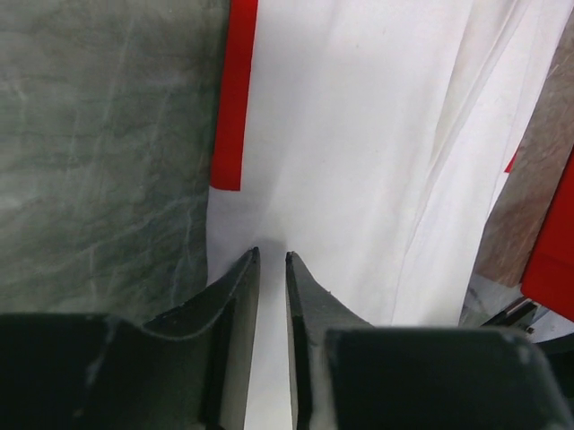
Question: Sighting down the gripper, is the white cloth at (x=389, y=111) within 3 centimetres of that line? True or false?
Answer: False.

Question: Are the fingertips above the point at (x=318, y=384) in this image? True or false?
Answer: True.

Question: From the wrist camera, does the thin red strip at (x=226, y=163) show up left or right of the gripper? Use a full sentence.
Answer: From the hand's current position, the thin red strip at (x=226, y=163) is to the left.

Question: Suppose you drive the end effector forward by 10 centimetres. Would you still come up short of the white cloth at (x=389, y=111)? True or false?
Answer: False.

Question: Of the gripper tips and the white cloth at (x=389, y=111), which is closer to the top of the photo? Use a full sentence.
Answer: The white cloth at (x=389, y=111) is nearer the top of the photo than the gripper tips.

